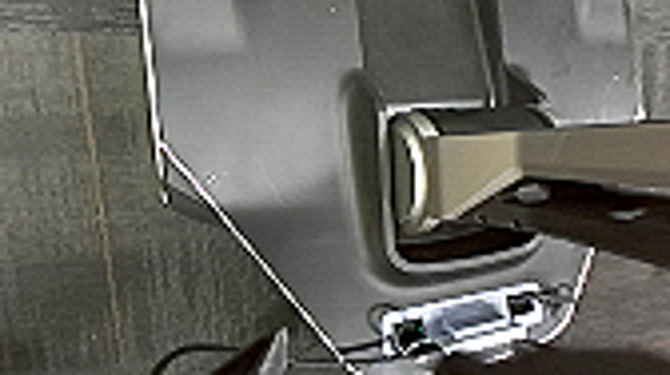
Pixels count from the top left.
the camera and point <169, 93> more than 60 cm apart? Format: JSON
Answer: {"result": false}
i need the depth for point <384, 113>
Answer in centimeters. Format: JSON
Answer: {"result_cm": 36.7}
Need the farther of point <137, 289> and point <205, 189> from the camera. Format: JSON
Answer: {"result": "point <137, 289>"}
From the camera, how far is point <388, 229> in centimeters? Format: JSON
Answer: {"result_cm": 38.1}
